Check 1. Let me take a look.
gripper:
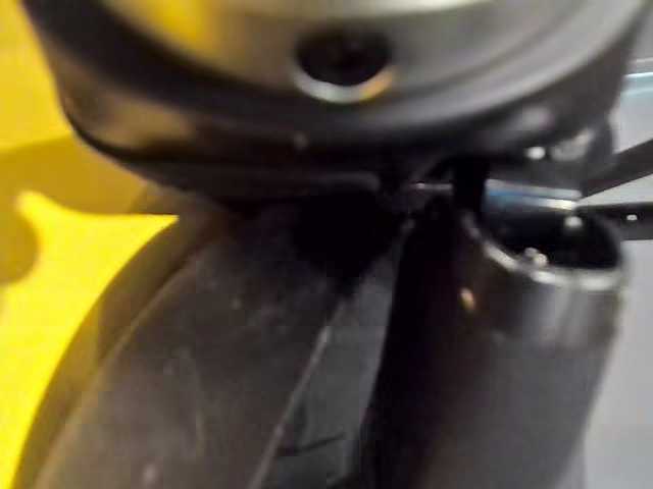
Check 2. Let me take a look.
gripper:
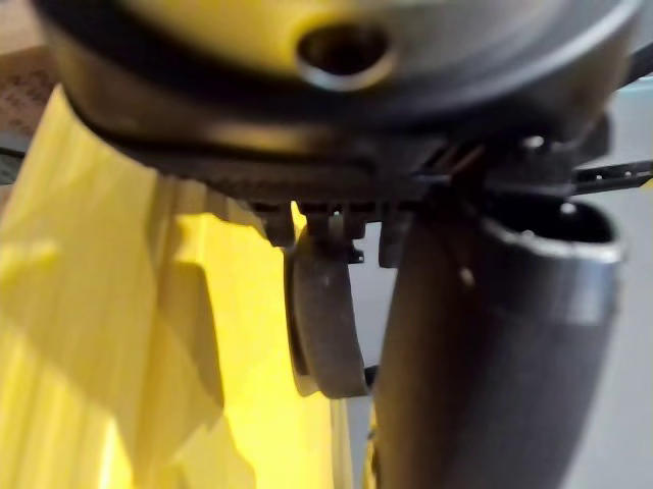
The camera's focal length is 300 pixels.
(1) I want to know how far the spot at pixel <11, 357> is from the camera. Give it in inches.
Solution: 2.8 in.
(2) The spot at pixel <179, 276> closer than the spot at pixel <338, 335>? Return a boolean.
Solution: True
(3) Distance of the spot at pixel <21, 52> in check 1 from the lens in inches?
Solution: 3.7 in.
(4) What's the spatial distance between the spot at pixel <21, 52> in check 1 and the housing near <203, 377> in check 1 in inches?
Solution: 4.9 in.
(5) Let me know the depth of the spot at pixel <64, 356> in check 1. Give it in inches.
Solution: 2.9 in.
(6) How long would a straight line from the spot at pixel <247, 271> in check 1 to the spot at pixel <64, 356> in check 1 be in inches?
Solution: 2.0 in.
